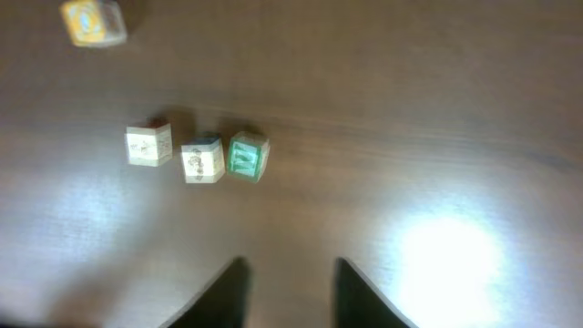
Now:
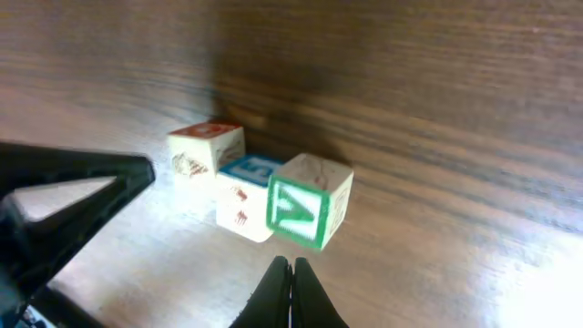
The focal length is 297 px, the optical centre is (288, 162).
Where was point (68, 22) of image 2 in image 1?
[28, 67]
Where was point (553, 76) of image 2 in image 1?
[304, 83]
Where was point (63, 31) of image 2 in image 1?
[21, 74]
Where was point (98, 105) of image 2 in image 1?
[58, 124]
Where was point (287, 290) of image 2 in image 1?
on the gripper
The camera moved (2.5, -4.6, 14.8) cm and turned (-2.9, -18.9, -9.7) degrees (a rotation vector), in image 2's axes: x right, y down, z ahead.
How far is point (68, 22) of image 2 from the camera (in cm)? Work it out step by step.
In image 1: (28, 67)
Lens distortion: small
With the camera's turn undone = (28, 67) rotated by (2.9, 18.9, 9.7) degrees = (179, 41)
Disparity in x = 179 − 68 = 111 px
Pixels from centre = 179 − 288 = -109 px
Depth = (focal length × move right − pixels from centre × move ahead) / disparity = (297 × 2.5 − (-109) × 14.8) / 111 = (742.5 − (-1613.2)) / 111 = 2355.7 / 111 = 21.2 cm
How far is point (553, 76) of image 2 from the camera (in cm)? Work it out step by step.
In image 1: (304, 83)
Lens distortion: small
With the camera's turn undone = (304, 83) rotated by (2.9, 18.9, 9.7) degrees = (425, 72)
Disparity in x = 425 − 553 = -128 px
Pixels from centre = 425 − 288 = 137 px
Depth = (focal length × move right − pixels from centre × move ahead) / disparity = (297 × 2.5 − 137 × 14.8) / (-128) = (742.5 − 2027.6) / (-128) = -1285.1 / (-128) = 10.0 cm
